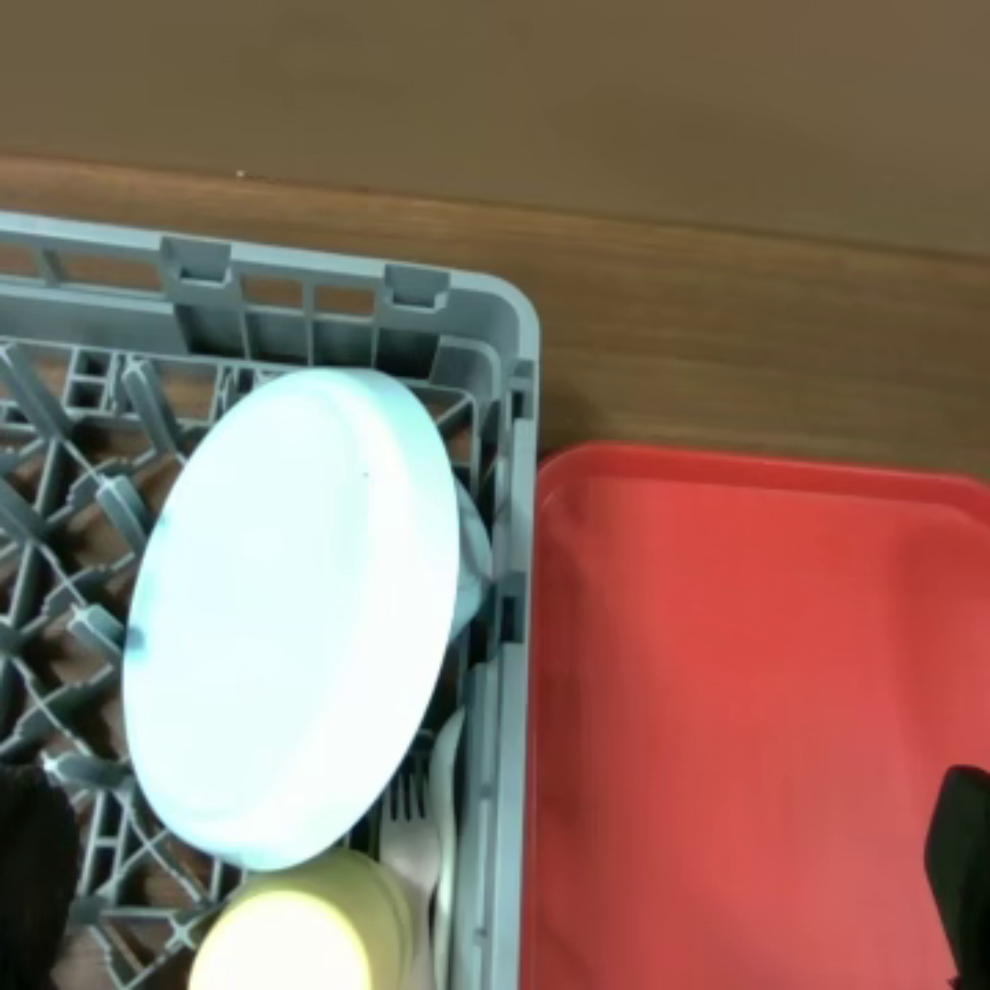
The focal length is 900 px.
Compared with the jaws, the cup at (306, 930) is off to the left.
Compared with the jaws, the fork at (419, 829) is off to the left.
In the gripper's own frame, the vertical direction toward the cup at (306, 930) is down.
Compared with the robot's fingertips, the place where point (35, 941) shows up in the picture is lower.
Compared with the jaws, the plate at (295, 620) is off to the left.
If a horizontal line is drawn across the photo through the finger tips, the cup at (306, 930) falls below it.
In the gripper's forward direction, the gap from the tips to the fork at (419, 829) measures 20 centimeters.
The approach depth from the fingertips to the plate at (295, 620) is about 18 centimeters.
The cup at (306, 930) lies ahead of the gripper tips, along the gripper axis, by 12 centimeters.
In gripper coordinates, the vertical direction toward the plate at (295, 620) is down.
